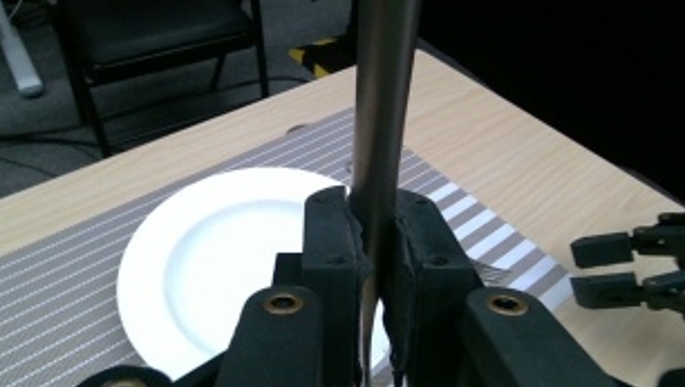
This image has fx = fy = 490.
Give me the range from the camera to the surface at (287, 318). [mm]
66 mm
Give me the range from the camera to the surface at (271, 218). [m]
0.413 m
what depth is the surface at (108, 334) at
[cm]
34.0 cm
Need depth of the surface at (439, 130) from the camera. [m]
0.551 m
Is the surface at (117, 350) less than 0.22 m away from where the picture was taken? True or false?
false
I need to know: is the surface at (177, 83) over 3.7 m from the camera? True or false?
false
